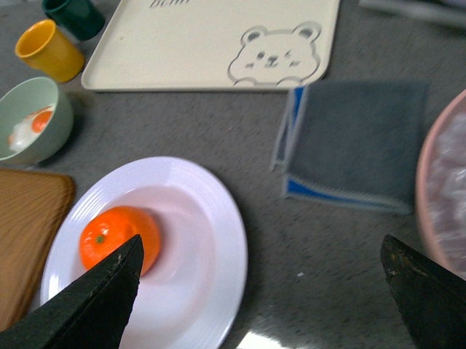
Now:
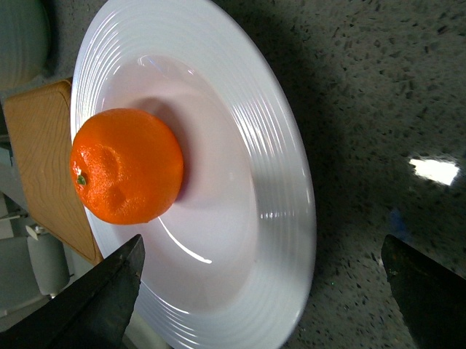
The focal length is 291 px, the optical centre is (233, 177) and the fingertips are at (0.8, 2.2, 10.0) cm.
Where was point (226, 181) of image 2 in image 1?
[192, 262]
